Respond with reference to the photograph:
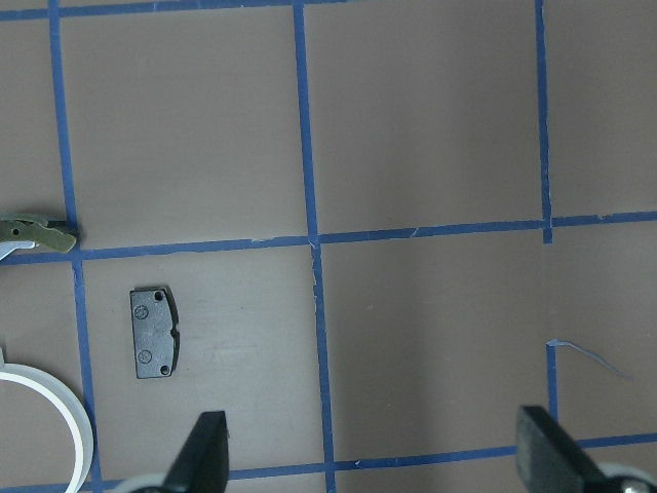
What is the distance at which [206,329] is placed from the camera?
1.599 feet

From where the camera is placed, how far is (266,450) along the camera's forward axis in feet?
1.628

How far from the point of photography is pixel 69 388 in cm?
48.5

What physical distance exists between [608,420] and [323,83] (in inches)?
18.31

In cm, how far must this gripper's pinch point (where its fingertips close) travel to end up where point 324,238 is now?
33.4

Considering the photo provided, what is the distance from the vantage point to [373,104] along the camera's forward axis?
1.581 feet

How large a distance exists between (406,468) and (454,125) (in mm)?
361

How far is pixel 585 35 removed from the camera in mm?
486

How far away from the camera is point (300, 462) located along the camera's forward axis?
0.498 m

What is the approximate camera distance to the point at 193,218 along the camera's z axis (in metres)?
0.481

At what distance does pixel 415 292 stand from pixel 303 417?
17.5 cm

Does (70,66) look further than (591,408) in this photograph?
No

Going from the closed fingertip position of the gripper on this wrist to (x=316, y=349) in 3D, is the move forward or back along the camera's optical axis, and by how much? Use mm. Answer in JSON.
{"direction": "forward", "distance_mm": 333}

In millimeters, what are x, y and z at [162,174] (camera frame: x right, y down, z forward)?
(-169, -74, 477)

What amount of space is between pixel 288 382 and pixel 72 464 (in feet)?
0.782

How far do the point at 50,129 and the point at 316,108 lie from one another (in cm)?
26.4

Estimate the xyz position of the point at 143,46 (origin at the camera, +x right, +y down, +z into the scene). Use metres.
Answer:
(-0.186, -0.199, 0.470)

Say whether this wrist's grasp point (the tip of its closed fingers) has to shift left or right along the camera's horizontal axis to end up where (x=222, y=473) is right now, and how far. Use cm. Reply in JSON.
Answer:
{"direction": "left", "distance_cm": 4.4}

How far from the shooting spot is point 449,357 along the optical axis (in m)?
0.498

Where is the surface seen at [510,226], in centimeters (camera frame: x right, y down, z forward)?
(18.6, -2.3, 49.4)

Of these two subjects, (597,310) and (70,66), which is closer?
(70,66)

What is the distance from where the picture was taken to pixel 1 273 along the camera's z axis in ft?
1.563

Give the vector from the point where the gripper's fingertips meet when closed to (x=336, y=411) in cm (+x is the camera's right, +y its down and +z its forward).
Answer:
(-0.7, 11.3, 33.7)

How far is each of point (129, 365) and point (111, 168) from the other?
0.199m
